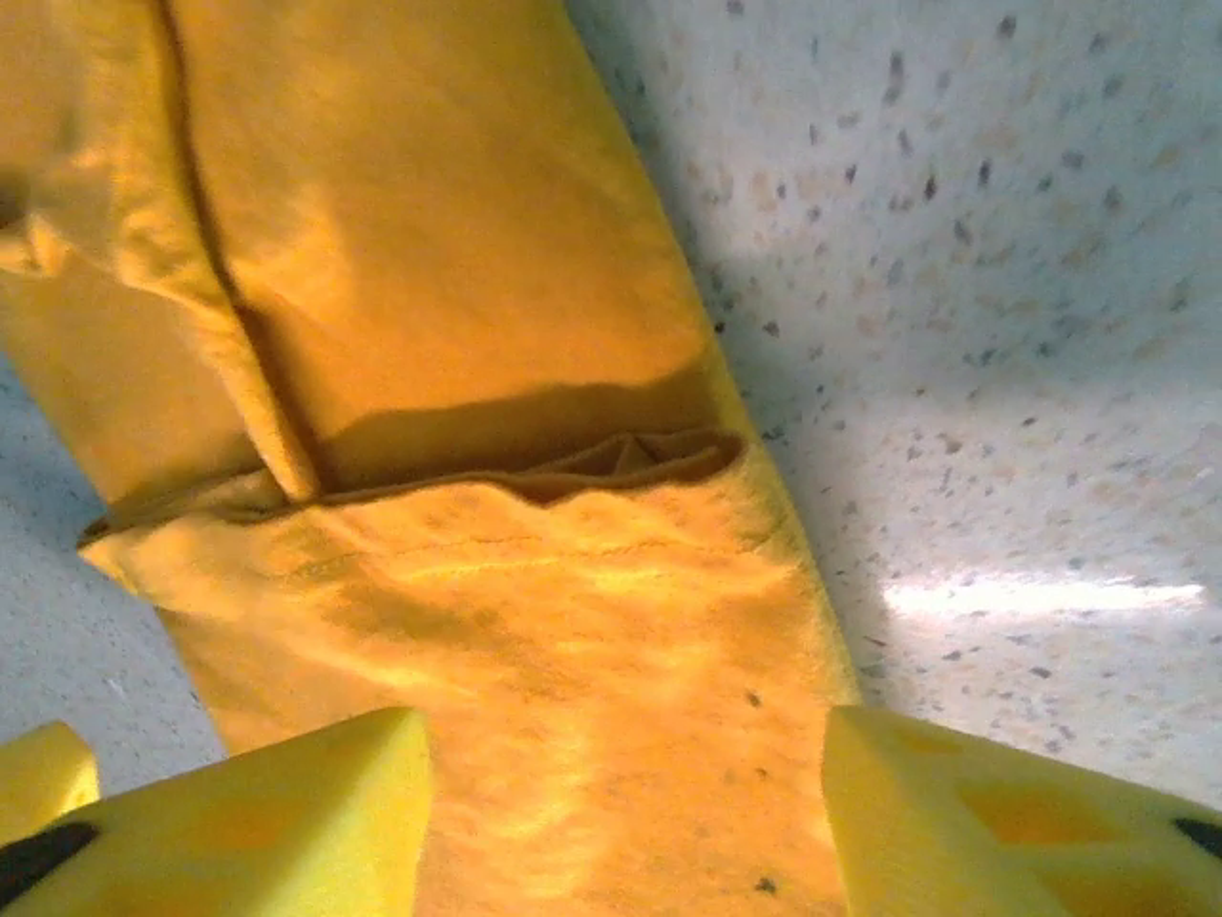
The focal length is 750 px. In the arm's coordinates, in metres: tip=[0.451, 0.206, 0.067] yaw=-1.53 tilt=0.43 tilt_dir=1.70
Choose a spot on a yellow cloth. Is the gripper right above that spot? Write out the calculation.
Yellow cloth: pixel (354, 319)
Going straight down, the gripper lands at: (720, 574)
Gap right in the picture ~ -0.071 m
Gap up in the picture ~ 0.034 m
Picture right, in the arm's axes = (cos(yaw), sin(yaw)) = (cos(-1.53), sin(-1.53)) = (0.041, -0.999)
Picture up, in the arm's axes = (-sin(yaw), cos(yaw)) = (0.999, 0.041)
Move = gap right * picture right + gap up * picture up = -0.071 * (0.041, -0.999) + 0.034 * (0.999, 0.041) = (0.031, 0.072) m
Target = tip + move = (0.451, 0.206) + (0.031, 0.072) = (0.482, 0.278) m
Distance to move = sqrt(0.031**2 + 0.072**2) = 0.078 m
Lined up (within 0.02 m)? 0.078 >= 0.02, so no
